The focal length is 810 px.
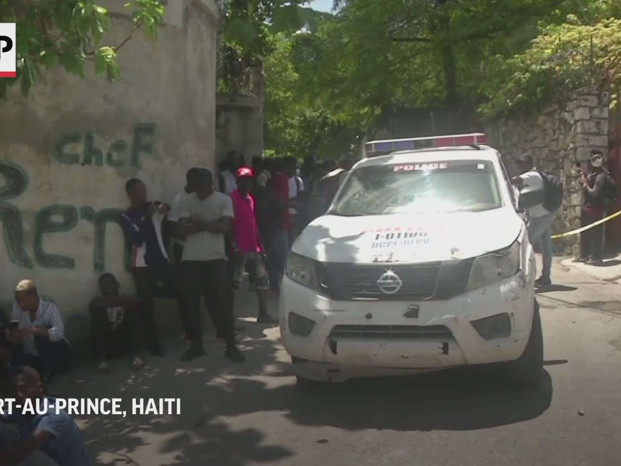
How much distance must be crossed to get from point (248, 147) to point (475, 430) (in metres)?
10.4

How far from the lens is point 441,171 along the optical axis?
6.87m

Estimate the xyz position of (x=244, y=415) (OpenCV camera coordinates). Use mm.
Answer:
(-470, 1303, 5797)

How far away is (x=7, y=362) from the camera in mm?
6337

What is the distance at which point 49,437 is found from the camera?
4.09 m

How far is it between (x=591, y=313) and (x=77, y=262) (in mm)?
5321

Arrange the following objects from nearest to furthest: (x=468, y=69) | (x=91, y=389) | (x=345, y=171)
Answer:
(x=91, y=389)
(x=345, y=171)
(x=468, y=69)

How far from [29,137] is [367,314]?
3704 mm

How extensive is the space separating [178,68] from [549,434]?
16.6ft

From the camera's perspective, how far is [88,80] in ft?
24.6

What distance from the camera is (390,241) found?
569cm

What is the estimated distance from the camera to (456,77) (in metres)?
20.2

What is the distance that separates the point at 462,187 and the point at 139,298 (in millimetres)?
3115

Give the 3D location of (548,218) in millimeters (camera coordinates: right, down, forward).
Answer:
(3062, -180, 10539)

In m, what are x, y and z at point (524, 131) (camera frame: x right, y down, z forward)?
(4.17, -1.97, 15.94)

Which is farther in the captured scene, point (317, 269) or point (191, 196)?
point (191, 196)

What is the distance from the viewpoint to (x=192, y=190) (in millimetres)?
7293

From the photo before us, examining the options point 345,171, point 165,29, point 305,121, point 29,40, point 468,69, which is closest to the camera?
point 29,40

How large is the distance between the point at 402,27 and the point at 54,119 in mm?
13194

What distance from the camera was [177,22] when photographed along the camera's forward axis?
26.3ft

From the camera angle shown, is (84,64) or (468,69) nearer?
(84,64)

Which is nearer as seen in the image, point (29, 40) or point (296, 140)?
point (29, 40)

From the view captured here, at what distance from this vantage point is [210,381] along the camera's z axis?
21.8 ft
